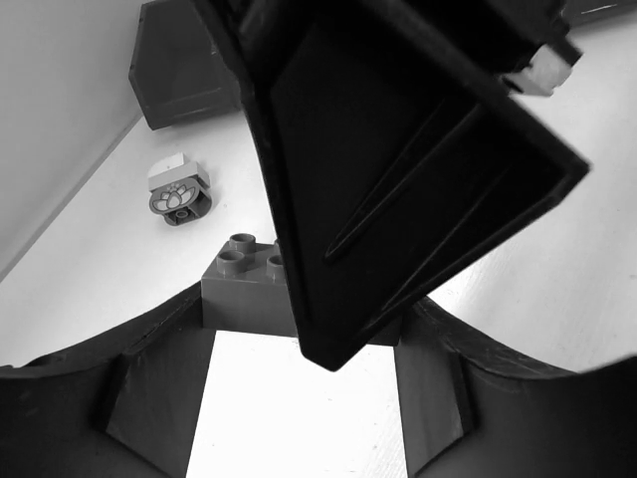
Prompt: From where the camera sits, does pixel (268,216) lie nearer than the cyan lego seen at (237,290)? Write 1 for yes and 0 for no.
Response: 0

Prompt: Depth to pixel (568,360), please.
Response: 30.9 centimetres

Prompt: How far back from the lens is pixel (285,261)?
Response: 9.1 centimetres

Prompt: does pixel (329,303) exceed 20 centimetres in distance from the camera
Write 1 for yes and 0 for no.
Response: 0

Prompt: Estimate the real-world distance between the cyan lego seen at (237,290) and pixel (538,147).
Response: 8.6 centimetres

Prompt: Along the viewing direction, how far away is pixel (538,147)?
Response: 7.1 centimetres

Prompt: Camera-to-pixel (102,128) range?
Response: 55.1 centimetres

